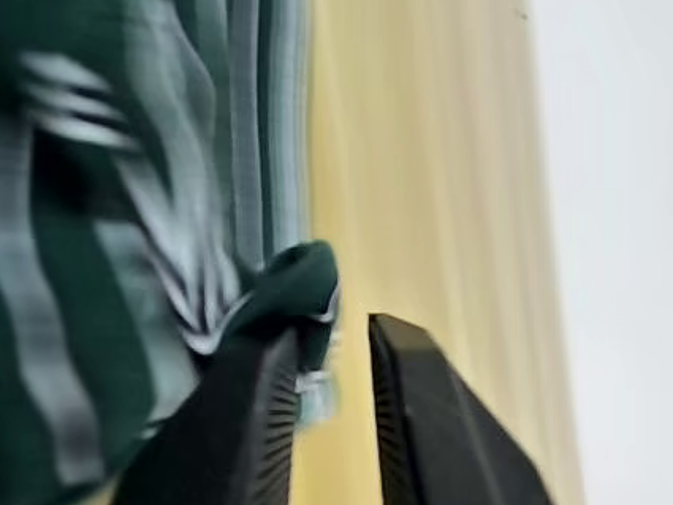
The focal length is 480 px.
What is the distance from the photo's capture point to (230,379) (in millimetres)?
67

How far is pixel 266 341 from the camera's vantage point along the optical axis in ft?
0.25

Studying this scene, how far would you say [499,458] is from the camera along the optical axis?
6.1cm

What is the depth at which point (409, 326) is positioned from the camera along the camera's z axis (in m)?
0.08

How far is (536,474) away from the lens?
0.201ft

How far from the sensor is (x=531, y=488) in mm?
59
